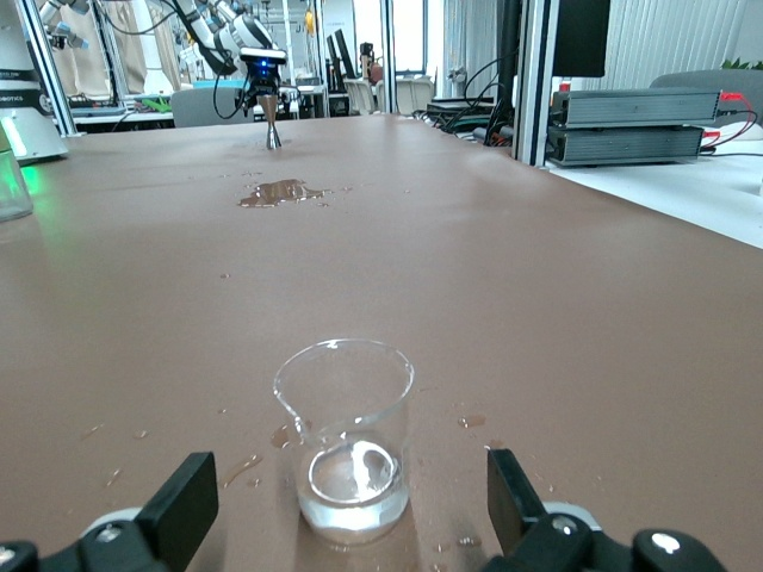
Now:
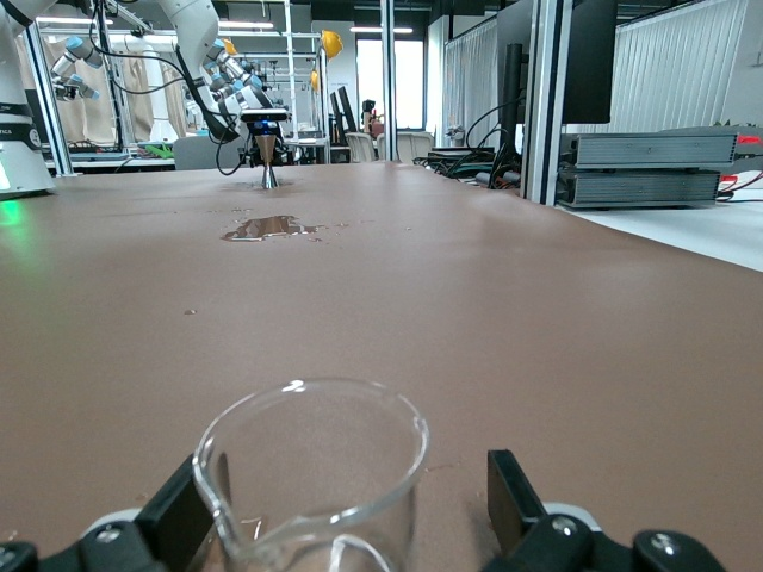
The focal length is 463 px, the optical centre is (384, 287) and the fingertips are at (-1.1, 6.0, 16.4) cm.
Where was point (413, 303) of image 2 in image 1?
[412, 265]
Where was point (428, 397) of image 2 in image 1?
[429, 354]
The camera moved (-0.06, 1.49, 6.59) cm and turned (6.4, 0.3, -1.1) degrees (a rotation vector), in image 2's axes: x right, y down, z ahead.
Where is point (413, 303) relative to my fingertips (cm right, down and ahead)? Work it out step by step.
In image 1: (412, 265)
Lens distortion: small
Without the rotation = (412, 265) rotated by (-6.4, -0.3, 1.1) degrees = (410, 317)
Shift in y = 317 - 303 = 14 px
Pixels from centre = 317 - 287 = 30 px
Depth = (focal length × move down - pixels from centre × move ahead) / shift = (463 × 1.49 - 30 × 6.59) / 14 = (689.87 - 197.7) / 14 = 492.17 / 14 = 35.2 cm
Right of the camera = (x - centre x) × depth / focal length = (413 - 384) × 35.2 / 463 = 2.2 cm
Down from the camera = (y - centre y) × depth / focal length = (303 - 287) × 35.2 / 463 = 1.2 cm
Offset = (right, down, depth) - fingertips = (2.2, 1.2, 35.2) - (-1.1, 6.0, 16.4) = (3.3, -4.8, 18.8) cm
Between the fingers? no
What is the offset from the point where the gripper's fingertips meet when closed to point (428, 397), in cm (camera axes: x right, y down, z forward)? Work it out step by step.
In image 1: (429, 354)
Lens distortion: small, but the shift is too small to rely on once the turn is undone
Estimated depth ≈ 22.3 cm
Right of the camera = (x - centre x) × depth / focal length = (428 - 384) × 22.3 / 463 = 2.1 cm
Down from the camera = (y - centre y) × depth / focal length = (397 - 287) × 22.3 / 463 = 5.3 cm
Offset = (right, down, depth) - fingertips = (2.1, 5.3, 22.3) - (-1.1, 6.0, 16.4) = (3.2, -0.7, 5.9) cm
Between the fingers? no
